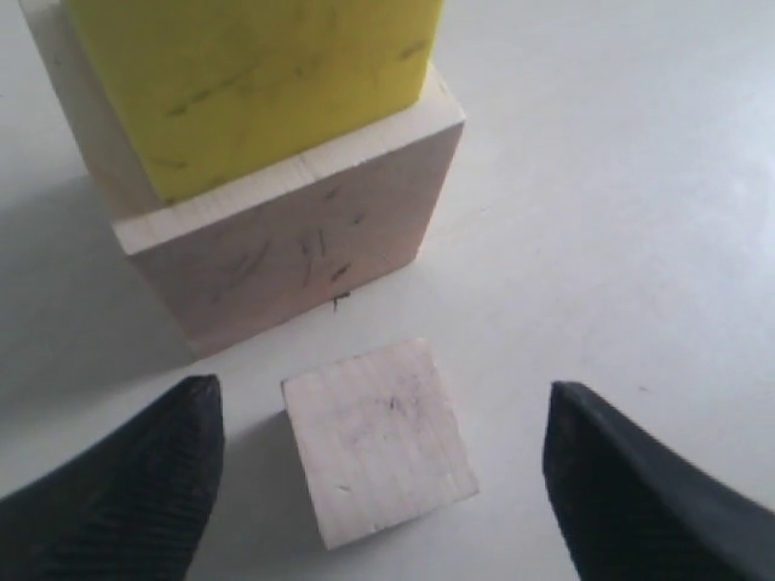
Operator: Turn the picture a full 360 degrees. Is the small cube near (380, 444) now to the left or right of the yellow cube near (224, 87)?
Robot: right
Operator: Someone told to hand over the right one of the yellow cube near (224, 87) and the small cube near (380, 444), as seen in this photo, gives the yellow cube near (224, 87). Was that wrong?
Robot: yes
